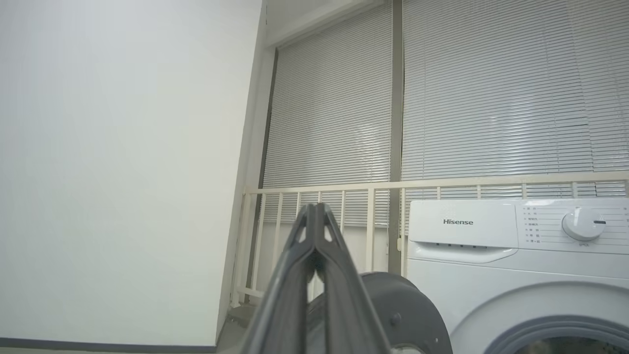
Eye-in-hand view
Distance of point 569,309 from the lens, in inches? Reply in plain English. Depth: 14.8 in.
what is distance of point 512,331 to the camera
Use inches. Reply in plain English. 16.2 in.
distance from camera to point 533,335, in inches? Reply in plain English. Roughly 15.5 in from the viewpoint.
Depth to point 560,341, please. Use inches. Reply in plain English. Looks like 15.1 in.
